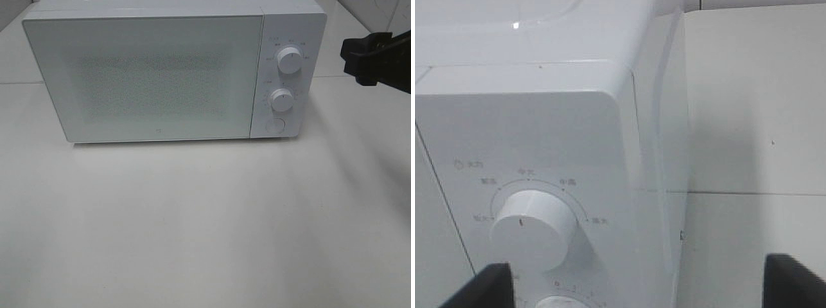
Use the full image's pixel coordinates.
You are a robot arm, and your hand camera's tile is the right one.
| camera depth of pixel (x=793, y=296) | 105 mm |
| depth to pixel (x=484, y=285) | 107 mm |
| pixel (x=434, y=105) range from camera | 181 mm |
